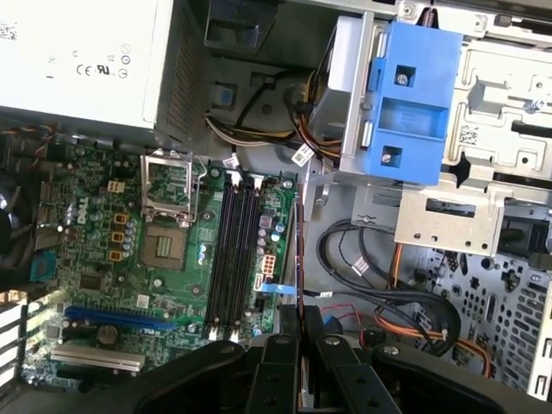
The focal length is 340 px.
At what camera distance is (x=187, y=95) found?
0.803 ft

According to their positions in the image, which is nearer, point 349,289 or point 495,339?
point 495,339

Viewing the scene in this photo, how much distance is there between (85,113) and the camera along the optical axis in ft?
0.617

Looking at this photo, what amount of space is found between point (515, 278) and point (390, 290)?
10.7cm

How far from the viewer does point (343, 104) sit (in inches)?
8.49

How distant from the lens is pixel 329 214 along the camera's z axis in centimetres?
35.0

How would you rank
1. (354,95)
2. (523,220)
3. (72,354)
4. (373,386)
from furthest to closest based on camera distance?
1. (72,354)
2. (523,220)
3. (354,95)
4. (373,386)

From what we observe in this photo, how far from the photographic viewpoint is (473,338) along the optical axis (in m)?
0.265

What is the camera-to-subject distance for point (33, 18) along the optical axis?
7.26 inches

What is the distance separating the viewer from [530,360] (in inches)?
8.19

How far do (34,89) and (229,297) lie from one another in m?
0.230

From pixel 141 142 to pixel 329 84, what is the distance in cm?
18.3

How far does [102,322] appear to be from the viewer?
0.338 metres

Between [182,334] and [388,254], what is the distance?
0.224 meters

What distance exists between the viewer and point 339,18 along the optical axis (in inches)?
7.35

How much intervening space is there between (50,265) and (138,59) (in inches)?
9.64

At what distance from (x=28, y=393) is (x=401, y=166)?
40.2 cm

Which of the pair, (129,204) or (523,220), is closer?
(523,220)

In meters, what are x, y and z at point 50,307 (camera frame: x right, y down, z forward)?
(-0.227, 0.097, 0.338)

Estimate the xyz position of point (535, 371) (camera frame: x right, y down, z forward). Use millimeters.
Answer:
(149, 93, 195)

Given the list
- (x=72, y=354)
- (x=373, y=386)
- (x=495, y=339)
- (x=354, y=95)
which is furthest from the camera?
(x=72, y=354)

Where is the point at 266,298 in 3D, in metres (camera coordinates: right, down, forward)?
(-0.010, 0.088, 0.340)

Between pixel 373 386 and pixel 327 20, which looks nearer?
pixel 373 386
